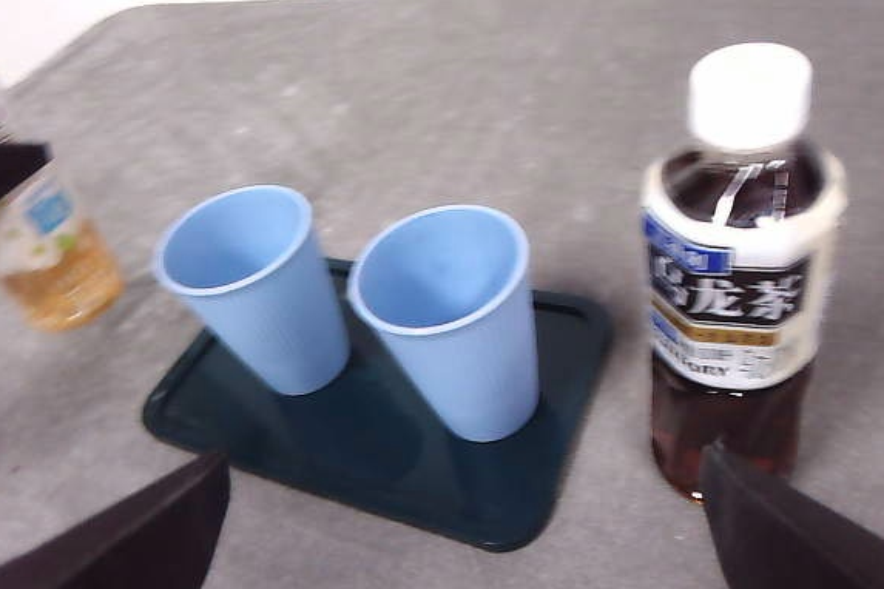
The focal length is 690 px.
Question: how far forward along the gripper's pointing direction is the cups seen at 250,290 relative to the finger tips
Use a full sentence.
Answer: Measured along the approach axis, the fingertips are short of the cups seen at 250,290 by 0.217 metres.

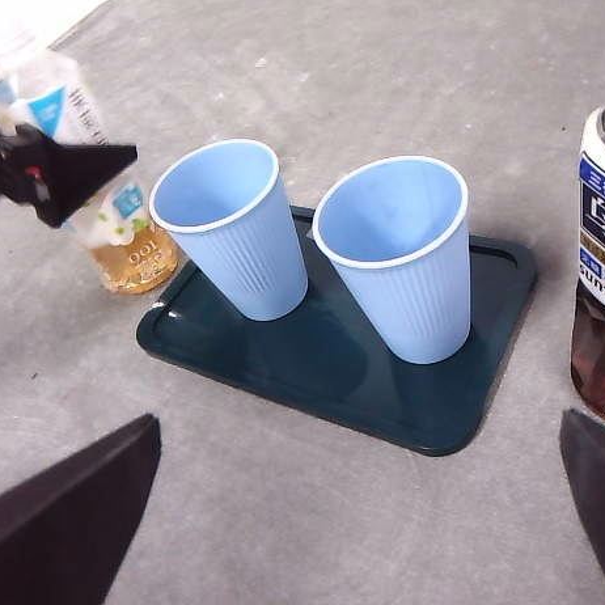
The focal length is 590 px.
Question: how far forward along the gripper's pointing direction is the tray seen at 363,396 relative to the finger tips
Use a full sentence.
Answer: Measured along the approach axis, the fingertips are short of the tray seen at 363,396 by 0.206 metres.

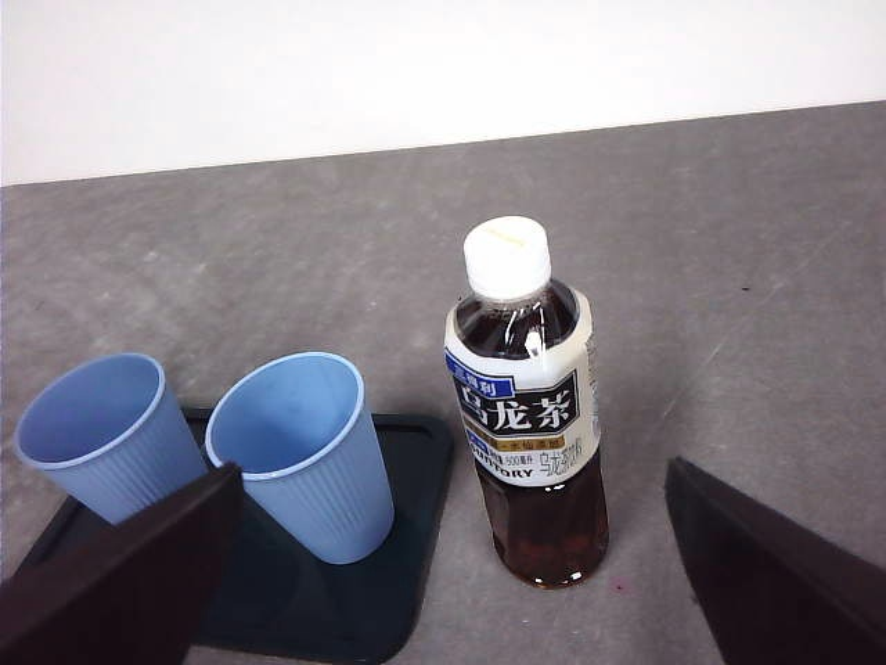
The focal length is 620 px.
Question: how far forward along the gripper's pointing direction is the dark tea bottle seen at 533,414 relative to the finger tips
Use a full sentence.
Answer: Measured along the approach axis, the fingertips are short of the dark tea bottle seen at 533,414 by 0.105 metres.

